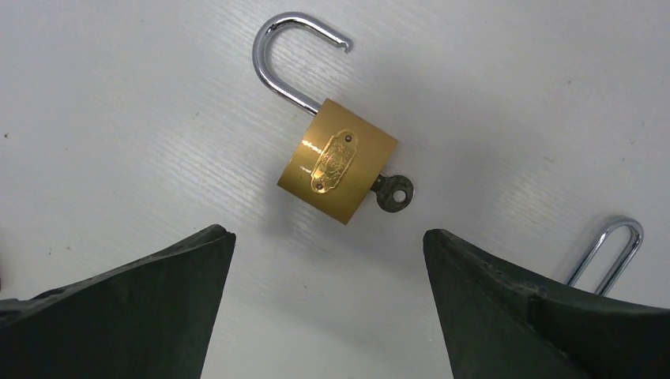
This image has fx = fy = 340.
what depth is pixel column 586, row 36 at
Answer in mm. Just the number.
150
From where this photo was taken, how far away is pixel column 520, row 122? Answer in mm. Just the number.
161
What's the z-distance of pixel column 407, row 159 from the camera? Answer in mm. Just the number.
170
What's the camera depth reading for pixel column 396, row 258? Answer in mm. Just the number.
184
